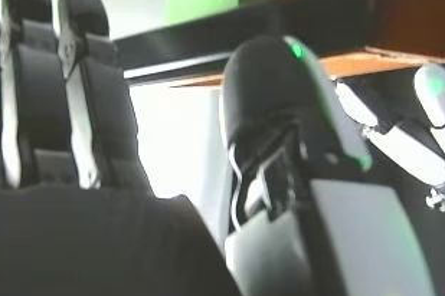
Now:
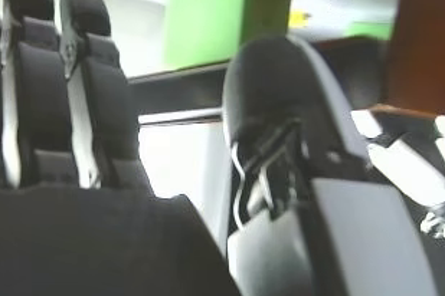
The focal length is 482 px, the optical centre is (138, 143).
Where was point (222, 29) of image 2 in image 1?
out of view
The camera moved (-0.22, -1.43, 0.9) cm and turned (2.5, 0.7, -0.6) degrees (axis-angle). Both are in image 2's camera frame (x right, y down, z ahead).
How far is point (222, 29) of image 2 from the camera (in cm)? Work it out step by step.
In image 1: out of view, so can't triangulate
Depth ≈ 31.4 cm
